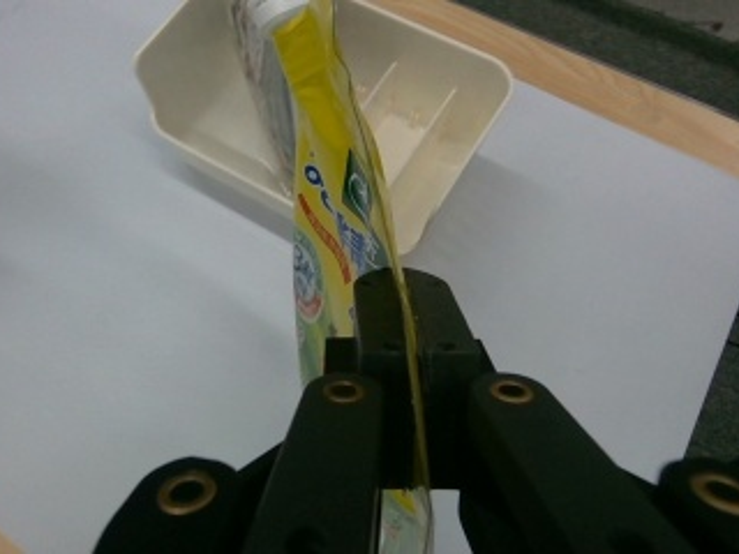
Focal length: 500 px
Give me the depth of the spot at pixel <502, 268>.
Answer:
I'd say 14.7in.
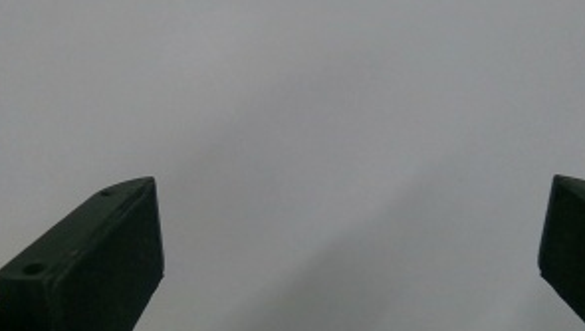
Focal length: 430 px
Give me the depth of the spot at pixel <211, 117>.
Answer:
I'd say 7.3in.
